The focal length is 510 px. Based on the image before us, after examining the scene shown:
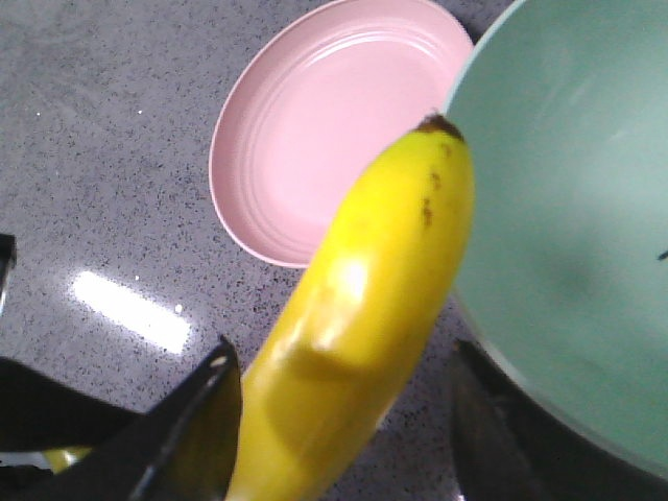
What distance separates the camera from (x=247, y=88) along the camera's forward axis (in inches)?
15.44

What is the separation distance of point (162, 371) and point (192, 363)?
0.028 metres

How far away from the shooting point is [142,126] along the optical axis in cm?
47.1

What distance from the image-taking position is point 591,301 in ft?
0.744

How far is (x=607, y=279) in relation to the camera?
232 mm

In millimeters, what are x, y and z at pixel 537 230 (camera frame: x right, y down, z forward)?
(92, -4, 237)

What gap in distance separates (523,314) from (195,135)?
0.319 meters

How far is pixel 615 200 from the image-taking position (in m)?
0.242

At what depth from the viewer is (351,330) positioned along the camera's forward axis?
130mm

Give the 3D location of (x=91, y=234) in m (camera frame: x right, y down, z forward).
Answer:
(-0.217, -0.005, 0.453)

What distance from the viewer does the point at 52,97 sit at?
0.574 metres

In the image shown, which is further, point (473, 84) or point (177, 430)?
point (473, 84)

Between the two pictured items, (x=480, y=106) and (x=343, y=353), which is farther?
(x=480, y=106)

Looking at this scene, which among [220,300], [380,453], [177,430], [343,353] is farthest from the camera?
[220,300]

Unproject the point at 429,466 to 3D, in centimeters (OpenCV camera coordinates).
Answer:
(4.5, 11.1, 25.2)

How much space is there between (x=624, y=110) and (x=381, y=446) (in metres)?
0.203

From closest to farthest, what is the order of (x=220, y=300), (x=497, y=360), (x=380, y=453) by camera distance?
(x=497, y=360) → (x=380, y=453) → (x=220, y=300)

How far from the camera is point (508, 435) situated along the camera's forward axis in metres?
0.076

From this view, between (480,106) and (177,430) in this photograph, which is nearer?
(177,430)

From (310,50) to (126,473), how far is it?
357 mm

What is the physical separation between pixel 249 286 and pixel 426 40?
19.8 centimetres

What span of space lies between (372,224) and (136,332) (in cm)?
30.8

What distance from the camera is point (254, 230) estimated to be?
1.135ft
